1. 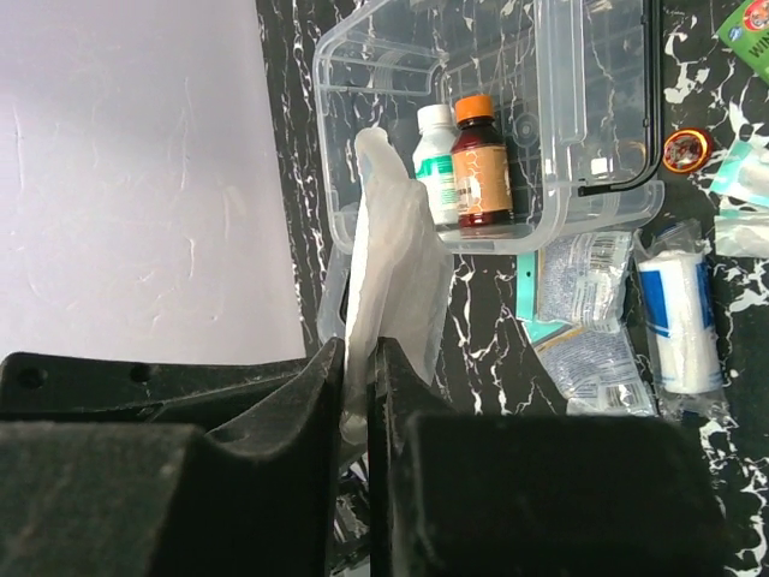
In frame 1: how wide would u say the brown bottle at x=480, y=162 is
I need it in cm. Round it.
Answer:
4 cm
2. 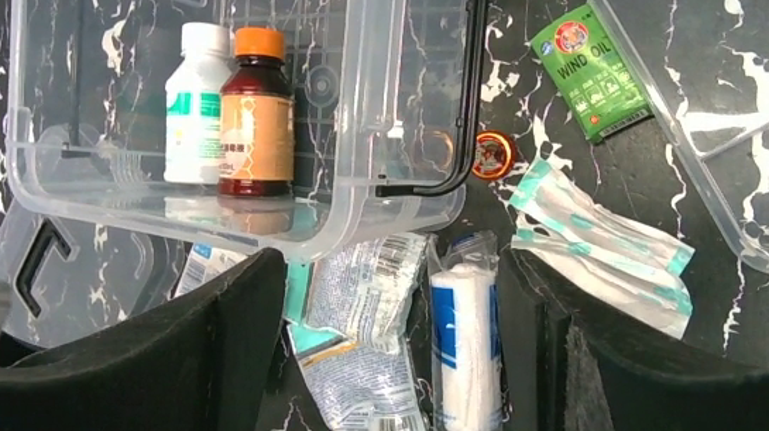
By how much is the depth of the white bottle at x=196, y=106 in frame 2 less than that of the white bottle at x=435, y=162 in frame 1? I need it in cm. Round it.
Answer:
6 cm
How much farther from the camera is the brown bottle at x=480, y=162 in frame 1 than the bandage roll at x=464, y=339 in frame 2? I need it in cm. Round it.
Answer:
8 cm
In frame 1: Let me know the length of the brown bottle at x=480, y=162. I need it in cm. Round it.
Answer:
10 cm
